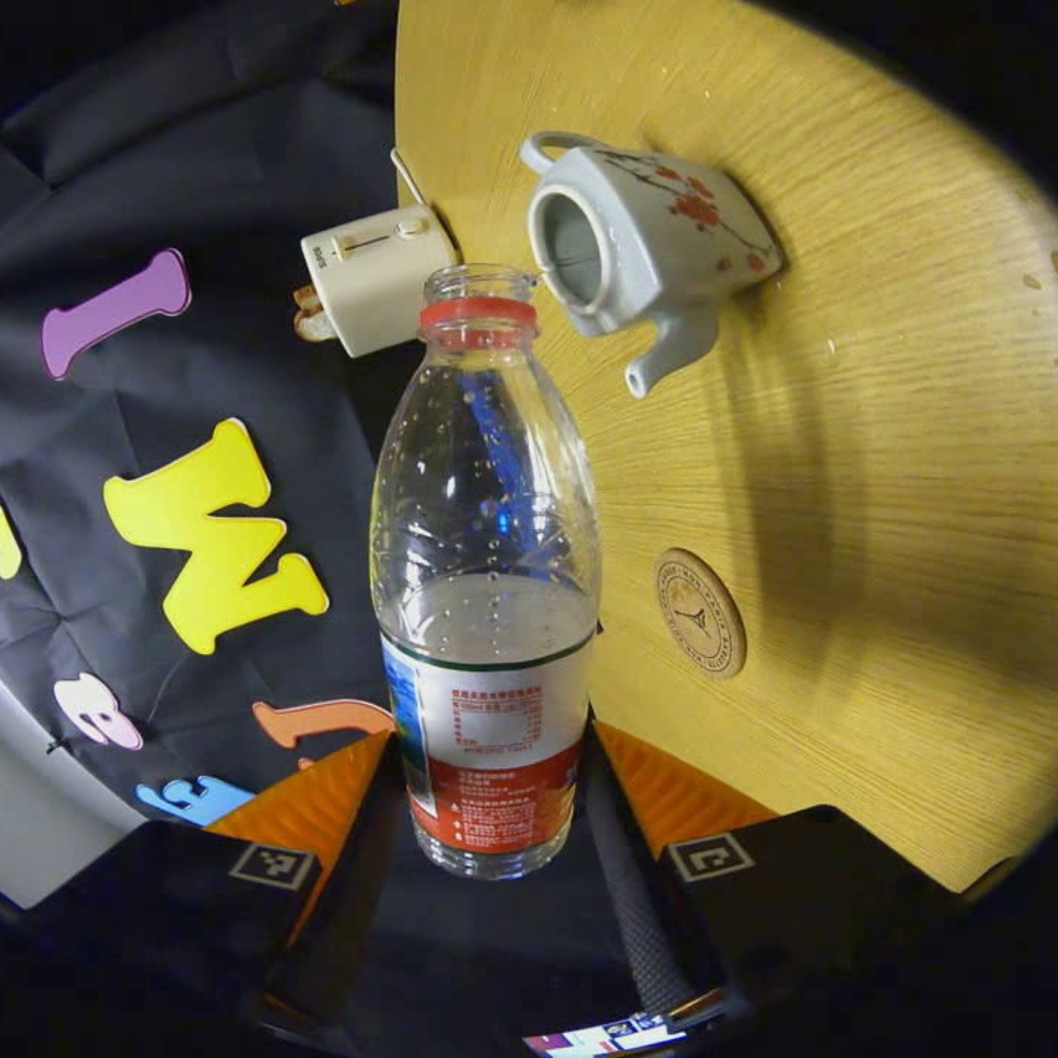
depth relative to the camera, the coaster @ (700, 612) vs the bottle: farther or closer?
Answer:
Farther
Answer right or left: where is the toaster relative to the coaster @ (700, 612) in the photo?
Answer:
Left
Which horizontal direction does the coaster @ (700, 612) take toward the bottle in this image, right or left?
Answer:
Left
